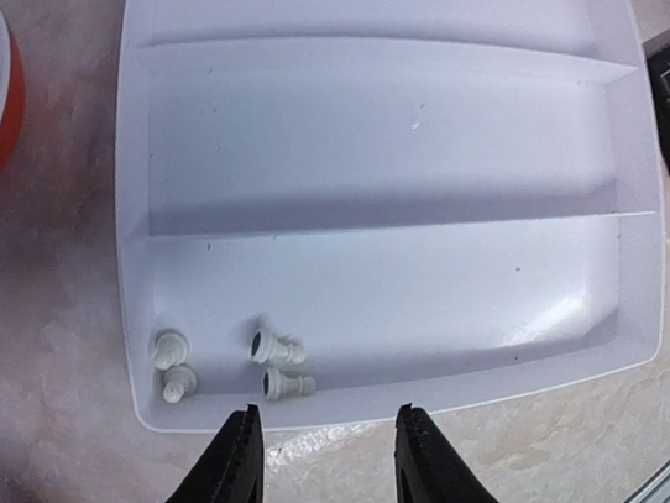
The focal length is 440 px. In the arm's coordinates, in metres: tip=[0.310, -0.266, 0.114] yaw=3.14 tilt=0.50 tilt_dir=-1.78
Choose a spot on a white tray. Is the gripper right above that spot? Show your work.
White tray: pixel (388, 155)
Where the gripper would land: (301, 329)
Gap right in the image: about 0.043 m
Gap up in the image: about 0.081 m
Image right, in the arm's axes = (cos(yaw), sin(yaw)) = (cos(3.14), sin(3.14)) = (-1.000, 0.002)
Image up, in the arm's axes = (-sin(yaw), cos(yaw)) = (-0.002, -1.000)
Move = gap right * image right + gap up * image up = 0.043 * (-1.000, 0.002) + 0.081 * (-0.002, -1.000) = (-0.043, -0.081) m
Goal = tip + move = (0.310, -0.266) + (-0.043, -0.081) = (0.267, -0.347) m
Distance to move = sqrt((-0.043)^2 + (-0.081)^2) = 0.092 m
Lined up (within 0.02 m)? 0.092 >= 0.02, so no
